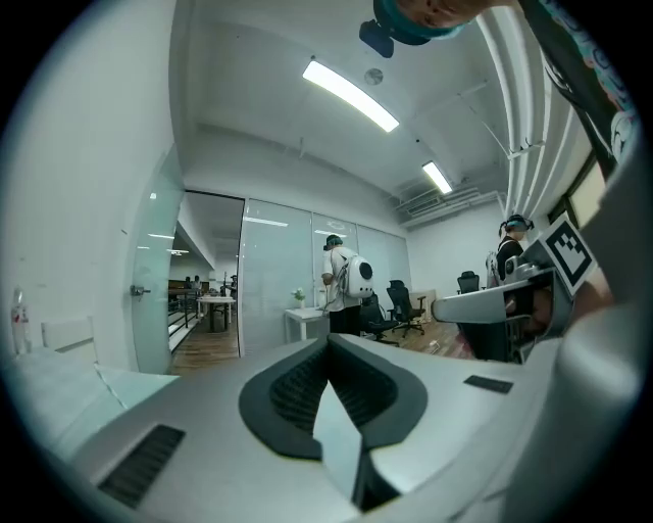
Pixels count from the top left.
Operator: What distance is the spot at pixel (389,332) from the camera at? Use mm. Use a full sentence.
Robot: The range from the camera to the spot at pixel (389,332) is 2865 mm.
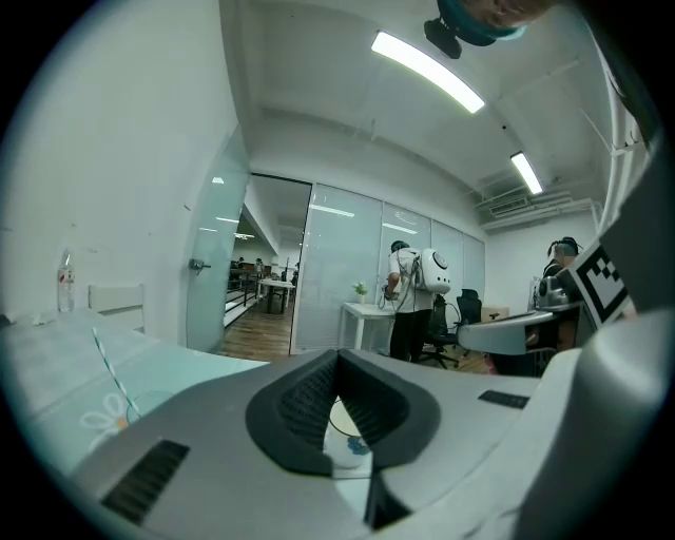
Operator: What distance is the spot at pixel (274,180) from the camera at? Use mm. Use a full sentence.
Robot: The range from the camera to the spot at pixel (274,180) is 2124 mm.
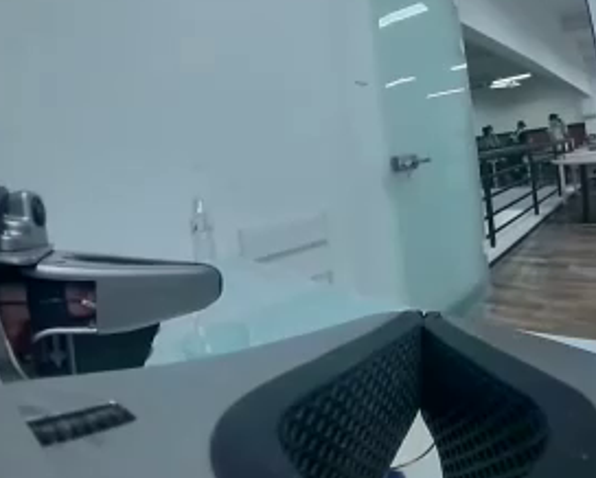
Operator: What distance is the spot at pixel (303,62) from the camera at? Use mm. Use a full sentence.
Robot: The range from the camera to the spot at pixel (303,62) is 1219 mm.
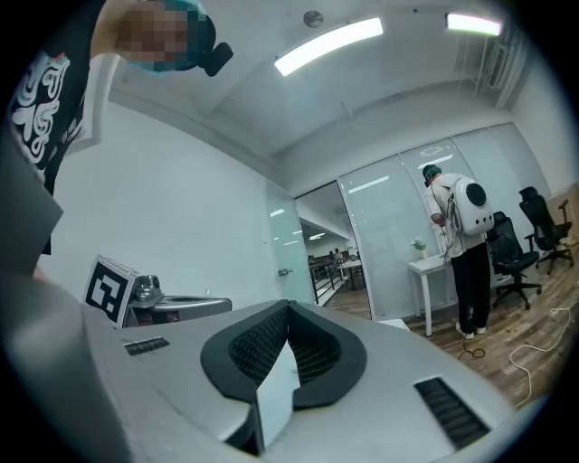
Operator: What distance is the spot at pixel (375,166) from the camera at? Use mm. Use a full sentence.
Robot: The range from the camera to the spot at pixel (375,166) is 1819 mm.
